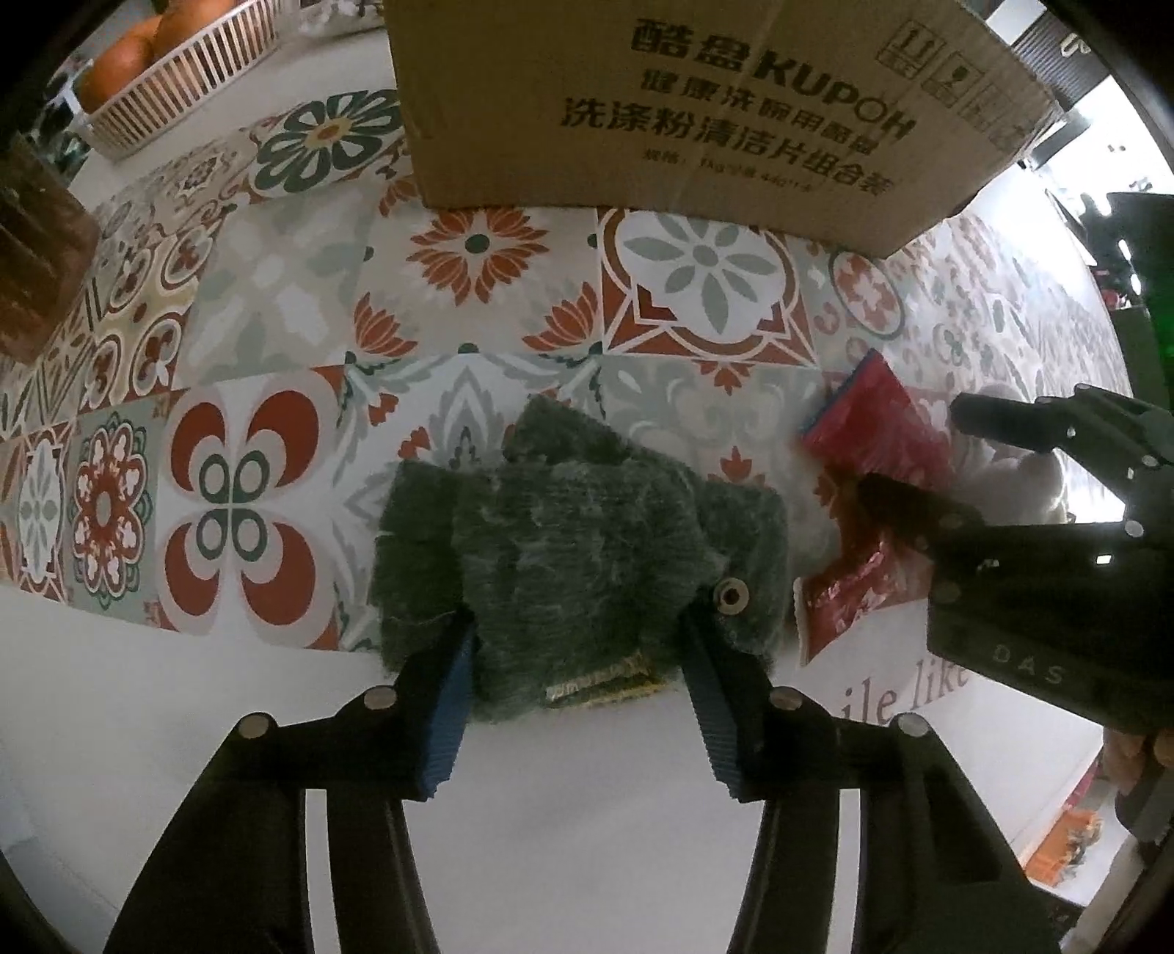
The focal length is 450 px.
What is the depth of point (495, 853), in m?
0.13
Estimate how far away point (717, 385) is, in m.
0.16
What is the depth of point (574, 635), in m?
0.11
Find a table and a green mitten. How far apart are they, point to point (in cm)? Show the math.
Table: at (602, 845), depth ≈ 13.2 cm
Green mitten: at (573, 544), depth ≈ 11.5 cm
Difference across the image ≈ 11.8 cm
Depth difference = 13.2 - 11.5 = 1.7 cm
Straight-line distance = √(difference across the image² + depth difference²) = √(11.8² + 1.7²) = 11.9 cm
